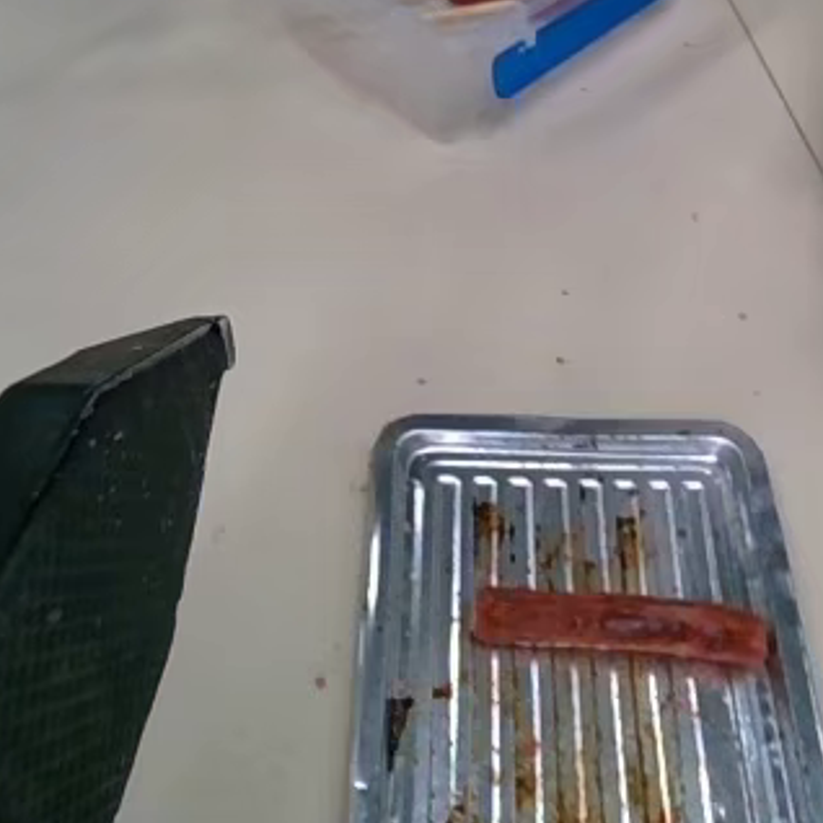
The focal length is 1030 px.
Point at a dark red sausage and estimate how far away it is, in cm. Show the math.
Location: (513, 614)
Edges: (473, 613), (770, 637)
Apparent size = √((770 − 473)² + (637 − 613)²) = 298 px
Physical size ≈ 9.3 cm
Depth = focal length × physical size / apparent size = 1030 × 9.3 / 298 = 32.1 cm
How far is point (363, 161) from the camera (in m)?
0.460
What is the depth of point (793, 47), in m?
0.557
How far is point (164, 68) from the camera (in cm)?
48.8
